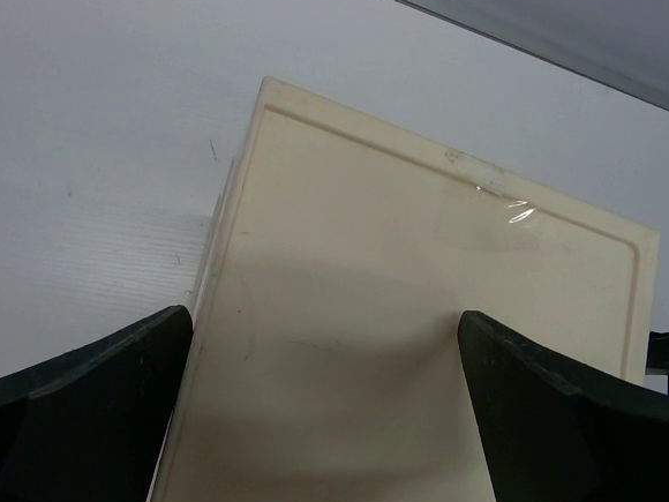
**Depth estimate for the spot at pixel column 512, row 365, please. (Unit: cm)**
Approx. 10.5cm

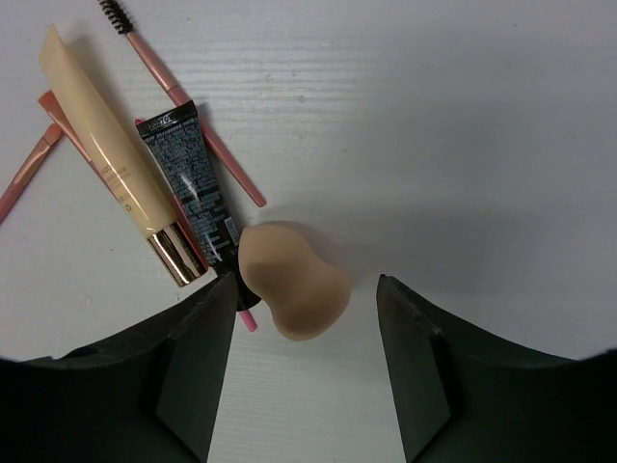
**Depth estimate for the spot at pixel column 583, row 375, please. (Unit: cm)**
Approx. 4.0cm

